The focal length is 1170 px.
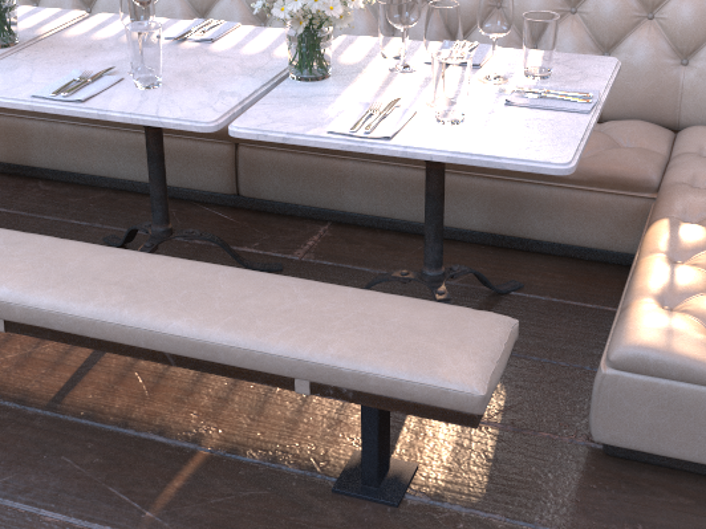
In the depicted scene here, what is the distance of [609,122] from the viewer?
3.73 metres

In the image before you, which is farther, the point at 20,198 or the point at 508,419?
the point at 20,198

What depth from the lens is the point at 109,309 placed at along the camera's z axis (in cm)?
249

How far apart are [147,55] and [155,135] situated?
40cm

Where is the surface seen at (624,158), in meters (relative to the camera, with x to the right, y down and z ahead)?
(0.78, -0.31, 3.41)

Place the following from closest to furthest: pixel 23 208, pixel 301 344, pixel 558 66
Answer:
pixel 301 344, pixel 558 66, pixel 23 208

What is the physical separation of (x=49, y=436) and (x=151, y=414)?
24 cm

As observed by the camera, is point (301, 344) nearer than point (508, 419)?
Yes

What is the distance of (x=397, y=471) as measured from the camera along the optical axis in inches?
103

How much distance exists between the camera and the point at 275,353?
2359mm

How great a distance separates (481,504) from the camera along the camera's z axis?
2.54 metres

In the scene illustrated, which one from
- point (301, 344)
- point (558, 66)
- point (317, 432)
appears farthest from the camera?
point (558, 66)

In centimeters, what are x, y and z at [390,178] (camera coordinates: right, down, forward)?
(12, -27, 361)

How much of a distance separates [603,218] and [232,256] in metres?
1.08

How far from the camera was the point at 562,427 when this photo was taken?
110 inches

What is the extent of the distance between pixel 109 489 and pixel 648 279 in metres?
1.32

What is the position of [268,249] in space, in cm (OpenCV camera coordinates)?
(-26, -5, 362)

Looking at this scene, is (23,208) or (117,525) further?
(23,208)

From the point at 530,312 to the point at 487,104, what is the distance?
0.72 metres

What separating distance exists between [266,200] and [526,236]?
34.0 inches

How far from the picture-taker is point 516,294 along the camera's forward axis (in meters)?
3.36

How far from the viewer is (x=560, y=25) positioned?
12.3 feet

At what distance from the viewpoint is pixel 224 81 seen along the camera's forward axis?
9.75 feet
